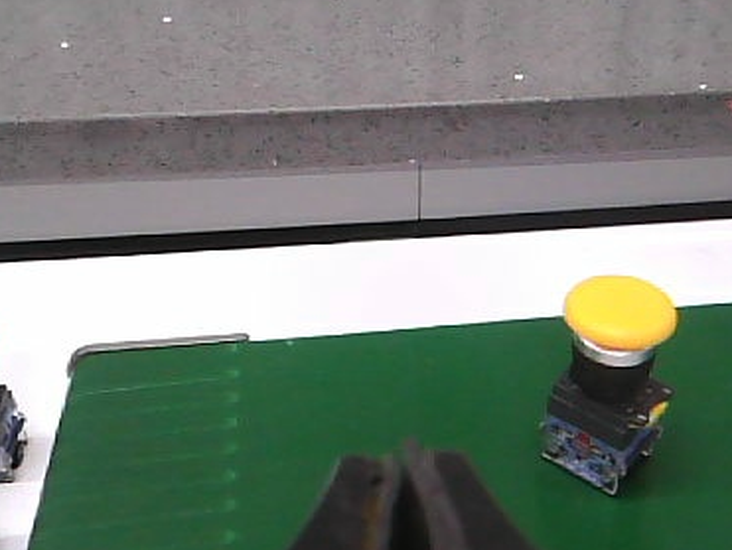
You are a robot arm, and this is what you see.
point (632, 101) z-depth: 58.1 cm.
depth of point (93, 107): 57.7 cm.
point (652, 275) distance from lens: 59.1 cm.
point (2, 259) depth (from camera): 62.4 cm.
point (652, 50)–point (93, 107) distance: 35.4 cm.
point (131, 314) distance from lens: 57.1 cm.
distance camera to point (383, 66): 61.9 cm.
